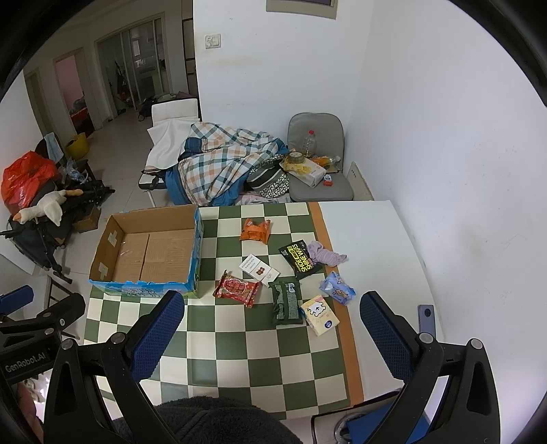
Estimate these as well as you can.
| real distance the red snack packet at <236, 289> to the cream tissue pack at <320, 315> | 23.1 centimeters |
| the cream tissue pack at <320, 315>-to-orange packet at <255, 231> depth gap | 15.1 centimeters |
| the lilac cloth at <325, 256> camera distance | 60.8 centimeters |
| the orange packet at <255, 231> / the point at <159, 242> distance | 32.9 centimeters |
| the phone at <426, 320> distance from viewpoint | 51.1 centimeters |
| Euclidean distance the white carton at <259, 270> to the pale blue pack at <337, 292> | 23.2 centimeters |
| depth of the black wipes pouch at <301, 261> | 61.6 centimeters |
